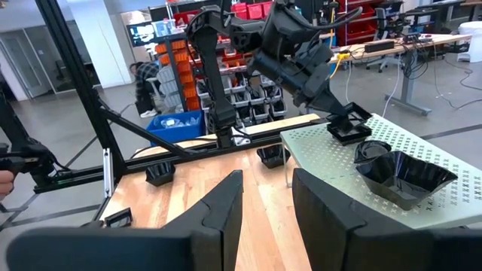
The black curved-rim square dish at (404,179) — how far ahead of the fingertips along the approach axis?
Estimated 0.211 m.

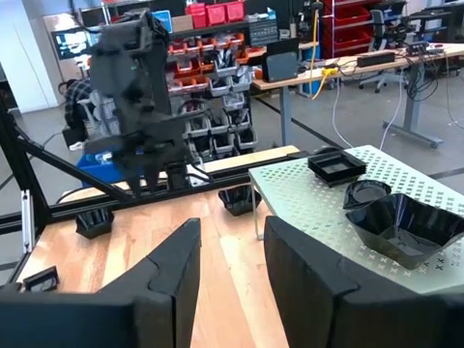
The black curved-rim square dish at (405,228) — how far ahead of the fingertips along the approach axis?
Estimated 0.214 m.

